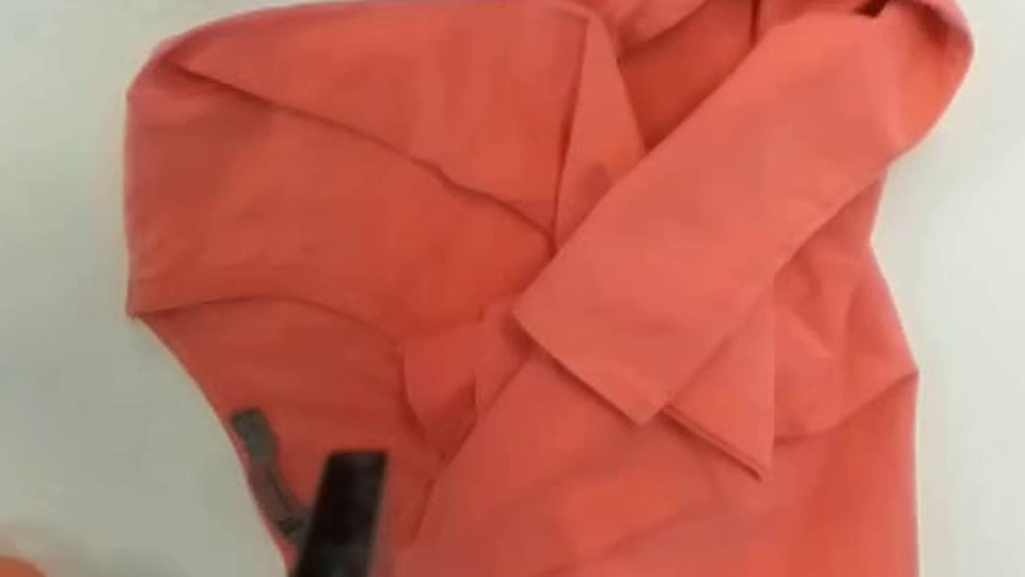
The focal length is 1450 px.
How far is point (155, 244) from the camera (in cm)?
56.2
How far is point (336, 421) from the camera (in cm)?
59.4
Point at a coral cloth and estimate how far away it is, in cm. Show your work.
Position in the image: (502, 204)
Endpoints: (176, 353), (909, 353)
Apparent size = 909 - 176 = 733 px
True size ~ 29.1 cm
Distance = focal length * true size / apparent size = 1450 * 29.1 / 733 = 57.6 cm
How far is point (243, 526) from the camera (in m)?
0.613
